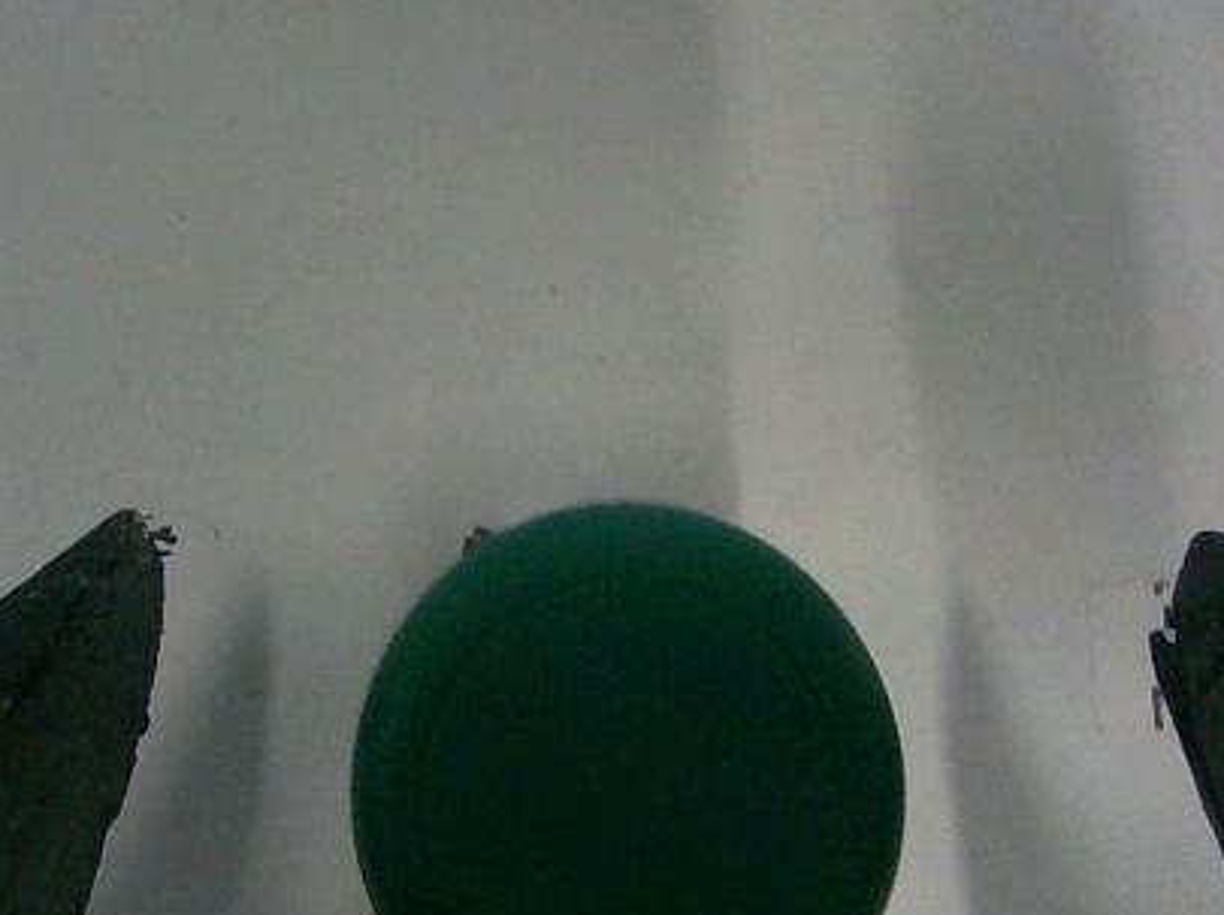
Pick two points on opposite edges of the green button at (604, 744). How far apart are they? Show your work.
True size ≈ 3.8 cm
Edges: (358, 744), (899, 744)
Size in the image = 899 - 358 = 541 px
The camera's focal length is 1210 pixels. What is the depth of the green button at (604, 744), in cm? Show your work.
Distance = focal length * true size / size in the image = 1210 * 3.8 / 541 = 8.5 cm
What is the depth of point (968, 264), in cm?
17.8
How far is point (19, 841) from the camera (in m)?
0.08
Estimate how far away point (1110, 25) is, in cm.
18.9
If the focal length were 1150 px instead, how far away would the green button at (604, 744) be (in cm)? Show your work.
Distance = focal length * true size / size in the image = 1150 * 3.8 / 541 = 8.1 cm
